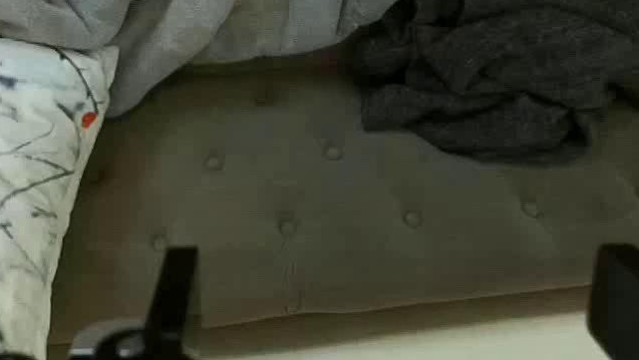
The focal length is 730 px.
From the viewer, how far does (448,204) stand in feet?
3.22

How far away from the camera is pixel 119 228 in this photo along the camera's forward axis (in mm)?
906

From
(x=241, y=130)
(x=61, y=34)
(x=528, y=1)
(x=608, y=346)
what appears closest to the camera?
(x=608, y=346)

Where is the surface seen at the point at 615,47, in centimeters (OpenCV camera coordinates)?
(37.0, -16.7, 95.5)

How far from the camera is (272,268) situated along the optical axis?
90.8 cm

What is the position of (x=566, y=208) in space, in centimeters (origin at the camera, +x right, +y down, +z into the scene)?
(32.9, 3.9, 101.1)

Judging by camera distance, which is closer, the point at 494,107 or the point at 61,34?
the point at 61,34

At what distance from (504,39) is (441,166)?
7.30 inches

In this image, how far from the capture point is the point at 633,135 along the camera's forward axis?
1082mm

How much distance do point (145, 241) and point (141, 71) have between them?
0.716 ft

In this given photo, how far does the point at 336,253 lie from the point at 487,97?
28.6cm

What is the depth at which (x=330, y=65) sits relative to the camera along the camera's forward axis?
3.448 feet

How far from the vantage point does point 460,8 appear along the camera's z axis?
94.5 cm

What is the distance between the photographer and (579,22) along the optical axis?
931 mm

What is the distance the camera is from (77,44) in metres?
0.84

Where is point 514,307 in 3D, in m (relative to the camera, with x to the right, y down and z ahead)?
(0.266, 0.176, 1.029)

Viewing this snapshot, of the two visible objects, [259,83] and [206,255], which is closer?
[206,255]

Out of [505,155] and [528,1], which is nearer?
[528,1]

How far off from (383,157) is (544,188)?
0.22 m

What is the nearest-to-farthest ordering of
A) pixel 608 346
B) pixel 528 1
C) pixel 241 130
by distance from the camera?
pixel 608 346
pixel 528 1
pixel 241 130

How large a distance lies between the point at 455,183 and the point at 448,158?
4.0 cm

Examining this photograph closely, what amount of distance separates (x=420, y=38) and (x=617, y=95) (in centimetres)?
34.0

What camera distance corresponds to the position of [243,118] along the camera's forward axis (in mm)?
1021
